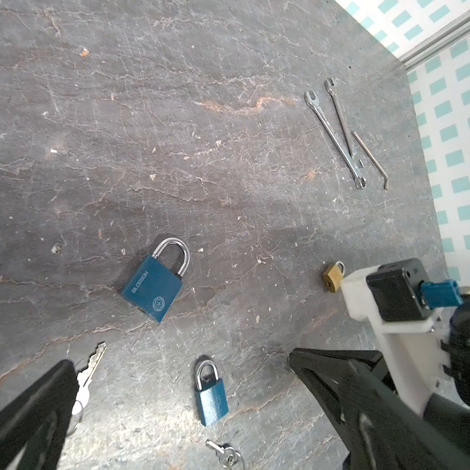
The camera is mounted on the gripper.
[request] So that the arms' paths don't cross, which object should the right-hand arm in the image handle, the small blue padlock @ (152, 288) or the brass padlock @ (333, 275)?
[reply] The brass padlock
[request] Turn the picture a quarter turn clockwise: would the small blue padlock @ (152, 288) be above or below the brass padlock @ (333, 275)?
[reply] Above
[request] Would the small blue padlock @ (152, 288) need a longer hook than the brass padlock @ (333, 275) to pull it in to the camera?
[reply] No
[request] With focus locked on the small blue padlock @ (152, 288), does the brass padlock @ (333, 275) sit behind the focus or in front of the focus?
[reply] Behind the focus
